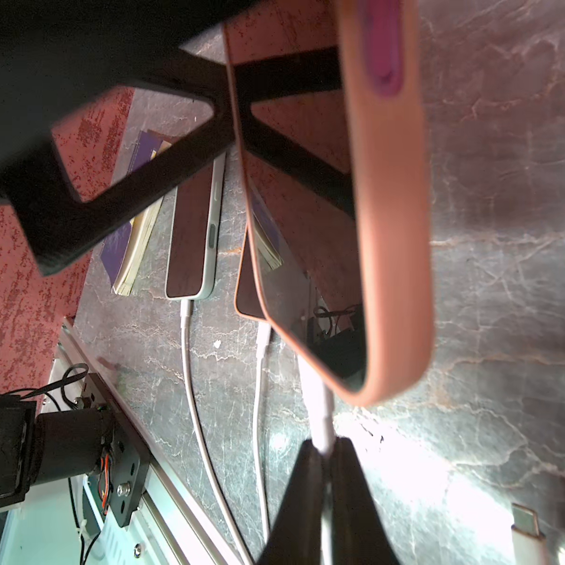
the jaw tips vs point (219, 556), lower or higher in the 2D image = higher
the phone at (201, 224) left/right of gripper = left
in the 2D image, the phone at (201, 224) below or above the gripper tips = above
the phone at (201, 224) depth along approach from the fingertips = 231 mm
